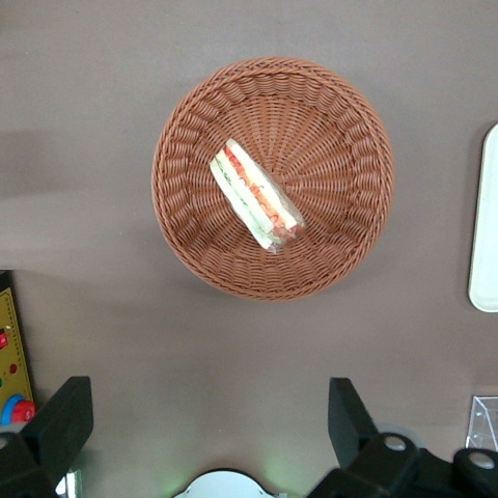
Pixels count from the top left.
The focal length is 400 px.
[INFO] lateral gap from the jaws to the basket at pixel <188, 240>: left by 6 cm
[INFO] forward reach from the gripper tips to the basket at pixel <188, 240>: 37 cm
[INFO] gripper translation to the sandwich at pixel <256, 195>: right by 3 cm; up by 7 cm; forward by 30 cm
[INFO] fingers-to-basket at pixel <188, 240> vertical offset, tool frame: up by 1 cm
